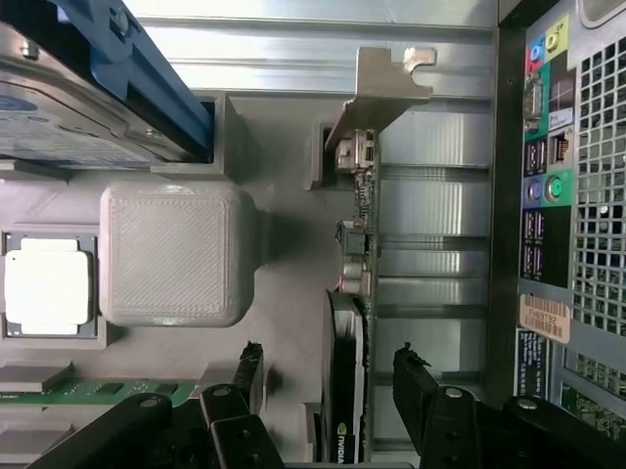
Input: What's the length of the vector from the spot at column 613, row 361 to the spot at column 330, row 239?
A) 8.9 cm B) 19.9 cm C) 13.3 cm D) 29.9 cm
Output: C)
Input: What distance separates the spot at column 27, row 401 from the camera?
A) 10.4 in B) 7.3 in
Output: B)
